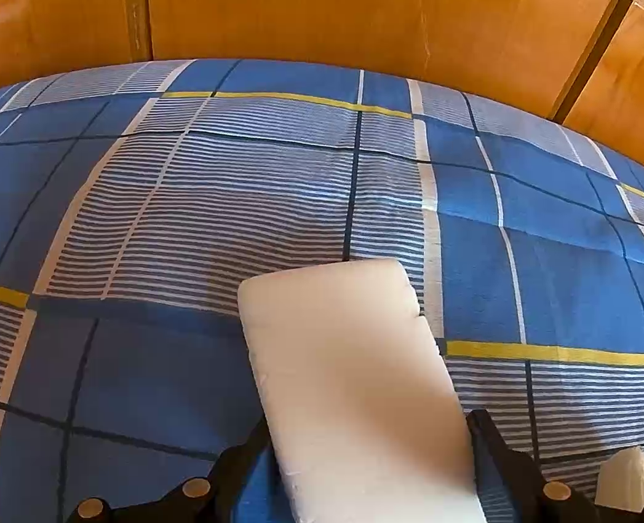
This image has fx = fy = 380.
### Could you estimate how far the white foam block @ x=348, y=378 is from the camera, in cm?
~10.4 cm

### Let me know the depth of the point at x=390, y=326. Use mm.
~114 mm

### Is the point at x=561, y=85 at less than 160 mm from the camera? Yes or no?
No

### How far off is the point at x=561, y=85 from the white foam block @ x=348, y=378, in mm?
~331 mm

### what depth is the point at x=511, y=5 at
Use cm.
~22.4 cm

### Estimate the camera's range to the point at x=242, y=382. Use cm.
~12.4 cm

